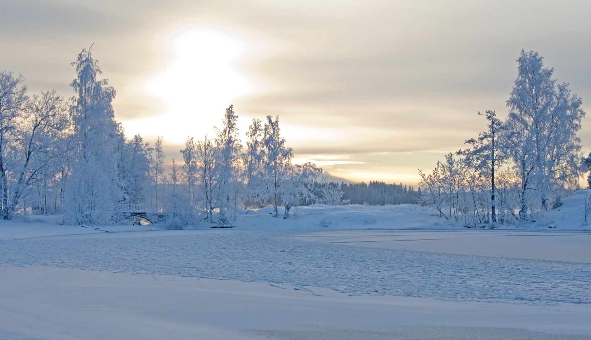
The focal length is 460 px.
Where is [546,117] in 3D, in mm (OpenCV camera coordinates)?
(18329, -3838, 33455)

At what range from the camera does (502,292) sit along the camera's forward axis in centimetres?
827

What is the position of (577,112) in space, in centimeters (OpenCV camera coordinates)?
(2126, -434, 3441)

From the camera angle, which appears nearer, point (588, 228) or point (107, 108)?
point (588, 228)

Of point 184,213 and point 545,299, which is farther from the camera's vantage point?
point 184,213

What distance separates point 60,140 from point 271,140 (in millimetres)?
17760

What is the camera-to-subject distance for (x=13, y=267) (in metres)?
12.2

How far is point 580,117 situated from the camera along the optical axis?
34.5 meters

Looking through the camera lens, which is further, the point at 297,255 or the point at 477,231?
the point at 477,231

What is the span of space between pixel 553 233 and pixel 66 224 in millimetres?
33227

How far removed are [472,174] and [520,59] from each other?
32.1 feet

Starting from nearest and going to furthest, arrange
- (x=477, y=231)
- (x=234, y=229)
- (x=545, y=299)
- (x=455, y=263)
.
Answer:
(x=545, y=299) → (x=455, y=263) → (x=477, y=231) → (x=234, y=229)

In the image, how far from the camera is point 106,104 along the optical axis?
125ft

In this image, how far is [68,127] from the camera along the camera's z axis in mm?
37468

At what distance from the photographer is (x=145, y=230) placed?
117 ft

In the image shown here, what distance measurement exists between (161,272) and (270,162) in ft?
109

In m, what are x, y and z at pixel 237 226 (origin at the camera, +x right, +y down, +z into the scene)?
(-5.02, 4.84, 40.16)

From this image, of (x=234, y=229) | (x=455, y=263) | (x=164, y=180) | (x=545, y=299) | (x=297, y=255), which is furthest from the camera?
(x=164, y=180)

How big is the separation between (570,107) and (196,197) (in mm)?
30884

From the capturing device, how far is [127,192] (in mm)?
49615

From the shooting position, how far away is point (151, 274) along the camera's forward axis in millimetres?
10898

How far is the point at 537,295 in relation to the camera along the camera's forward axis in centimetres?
794

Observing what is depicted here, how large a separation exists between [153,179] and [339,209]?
23.9m
